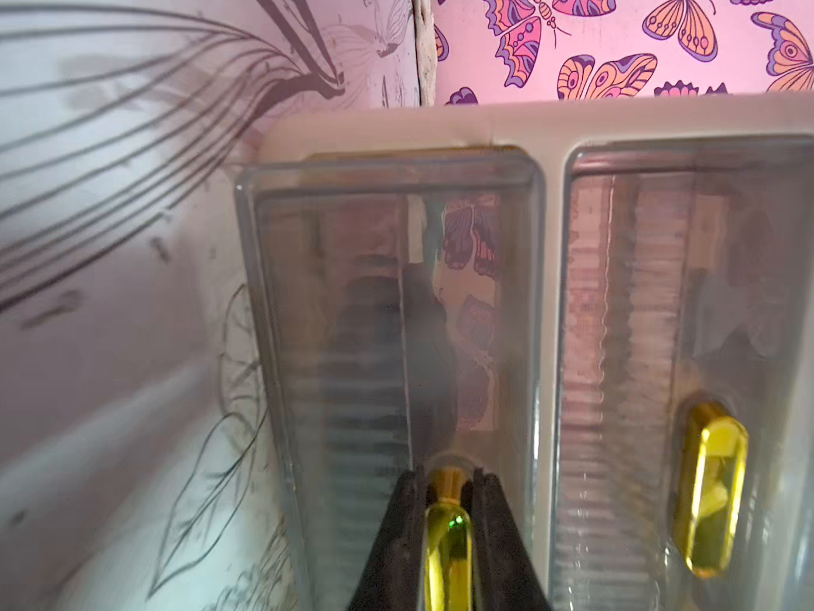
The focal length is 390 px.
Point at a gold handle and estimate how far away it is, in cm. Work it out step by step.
Location: (706, 539)
Edge pixels: (679, 486), (741, 494)
Apparent span = √((741 - 679)² + (494 - 486)²) = 63 px
True span ≈ 1.9 cm
Depth = focal length × true span / apparent span = 390 × 1.9 / 63 = 11.8 cm
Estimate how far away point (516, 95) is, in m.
0.669
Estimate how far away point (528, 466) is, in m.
0.111
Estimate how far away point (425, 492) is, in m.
0.088
